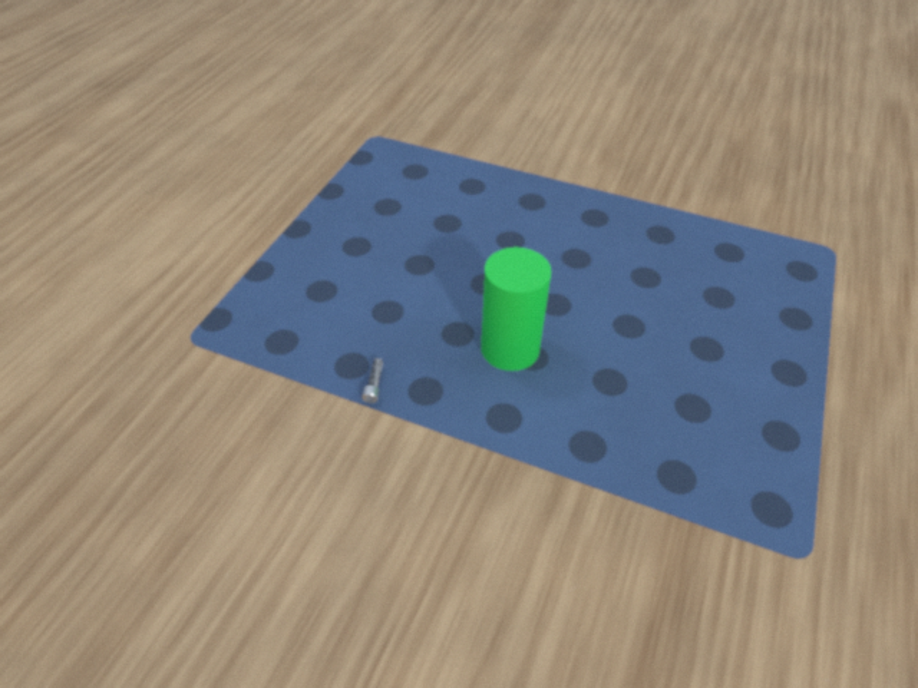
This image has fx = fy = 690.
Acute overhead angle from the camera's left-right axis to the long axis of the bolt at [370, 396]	84°
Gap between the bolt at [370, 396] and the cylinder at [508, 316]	6.0 cm
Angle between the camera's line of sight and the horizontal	49°
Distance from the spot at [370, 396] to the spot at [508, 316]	8.9 cm
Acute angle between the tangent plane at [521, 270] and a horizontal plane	0°
